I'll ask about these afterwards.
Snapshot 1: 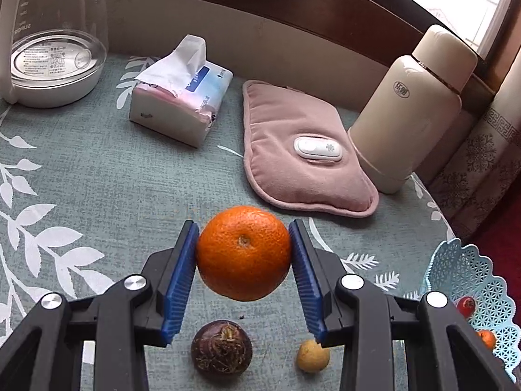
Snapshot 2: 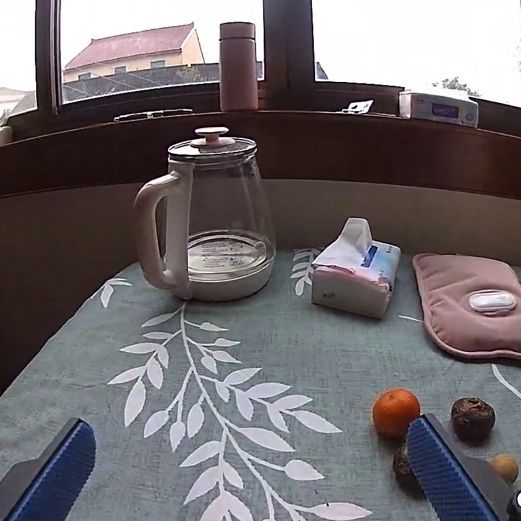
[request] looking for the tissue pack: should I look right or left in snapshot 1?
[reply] left
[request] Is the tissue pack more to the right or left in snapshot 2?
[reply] right
